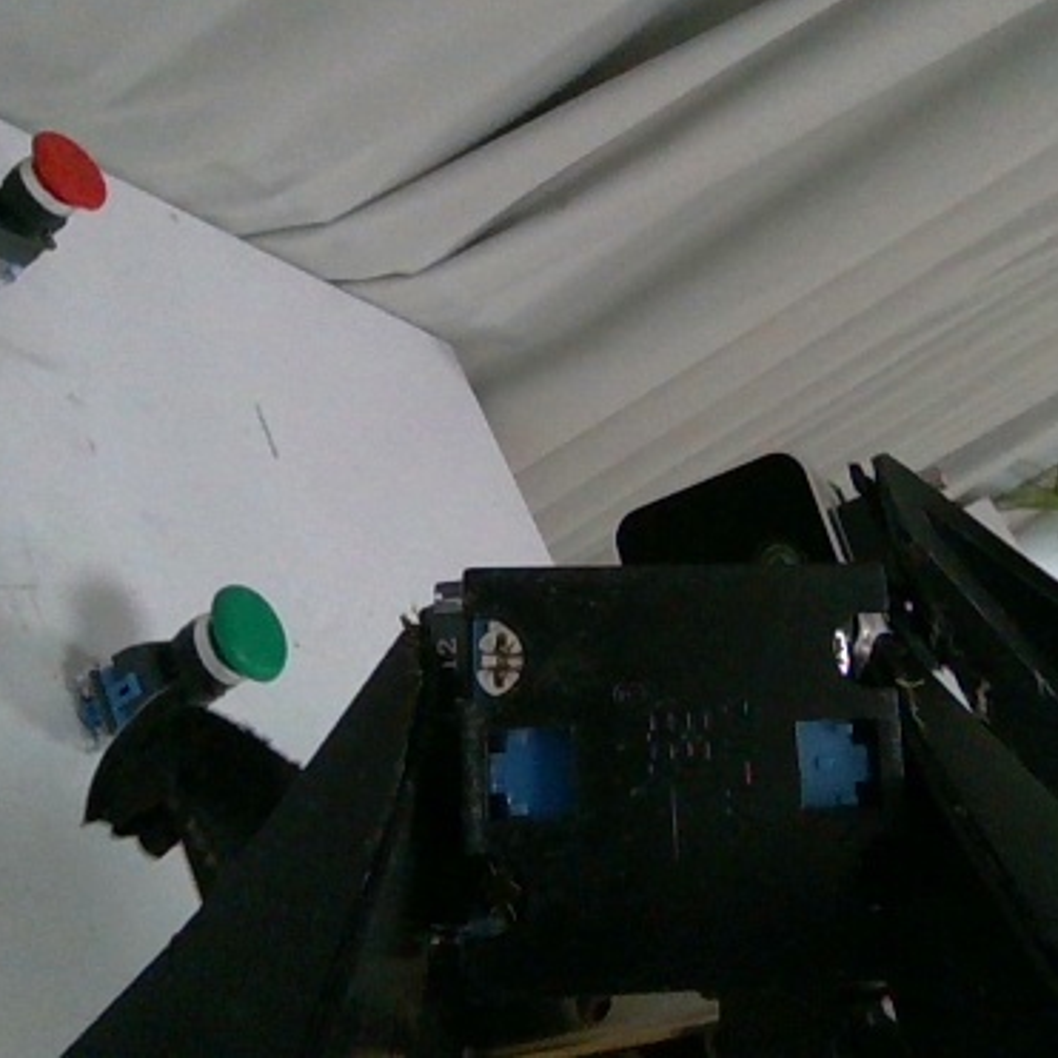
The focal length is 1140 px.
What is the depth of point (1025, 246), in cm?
120.7
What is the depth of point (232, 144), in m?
0.67
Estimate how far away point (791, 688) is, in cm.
8.3
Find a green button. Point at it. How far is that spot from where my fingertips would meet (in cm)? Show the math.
Where the fingertips would meet: pixel (635, 629), depth ≈ 10.2 cm
Green button: pixel (243, 628), depth ≈ 42.3 cm
Forward = object depth - fingertip depth = 42.3 - 10.2 = 32.1 cm
Right of the fingertips ≈ -11.8 cm
Down from the fingertips ≈ 6.8 cm
Straight-line distance = √(forward² + right² + down²) = √(32.1² + (-11.8)² + 6.8²) = 34.9 cm
